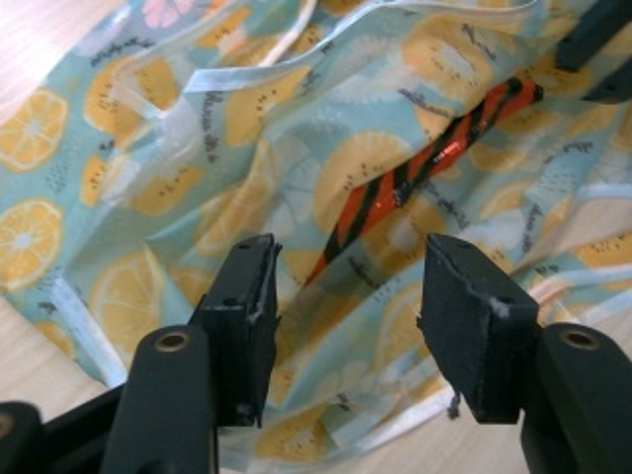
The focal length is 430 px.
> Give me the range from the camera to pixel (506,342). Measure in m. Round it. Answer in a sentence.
The depth of pixel (506,342) is 0.07 meters.
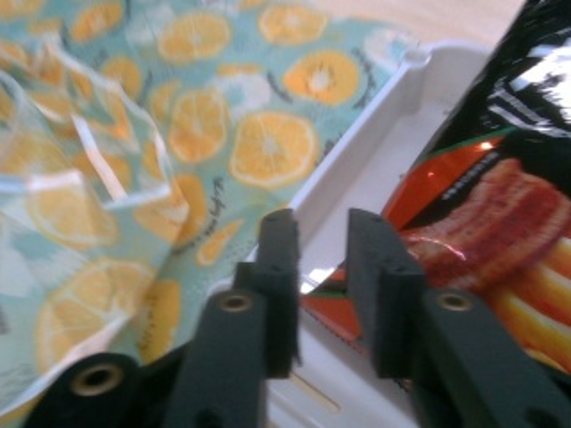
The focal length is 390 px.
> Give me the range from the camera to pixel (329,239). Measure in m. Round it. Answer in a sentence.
The depth of pixel (329,239) is 0.20 meters.
